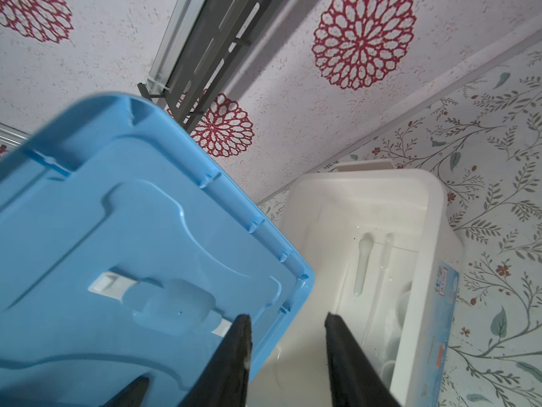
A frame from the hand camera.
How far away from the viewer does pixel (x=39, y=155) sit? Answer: It's roughly 138 mm from the lens.
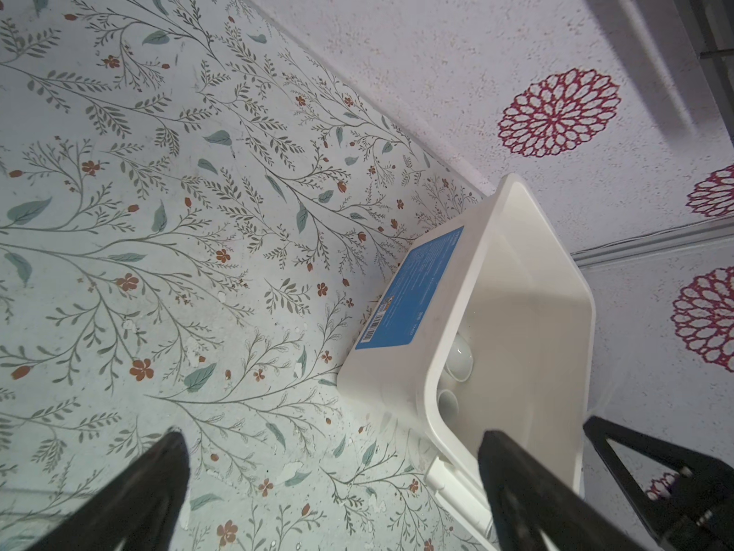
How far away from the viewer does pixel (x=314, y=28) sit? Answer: It's roughly 465 mm from the lens.
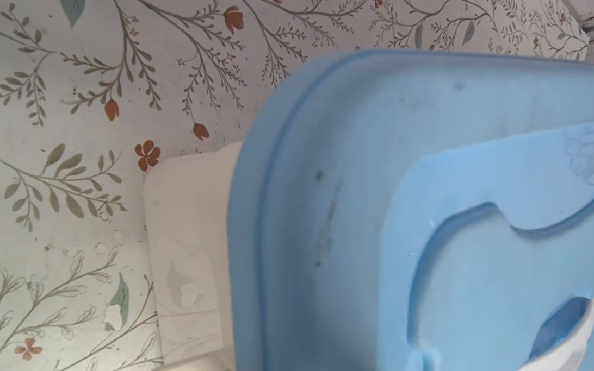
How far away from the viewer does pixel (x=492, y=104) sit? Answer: It's roughly 103 mm from the lens.
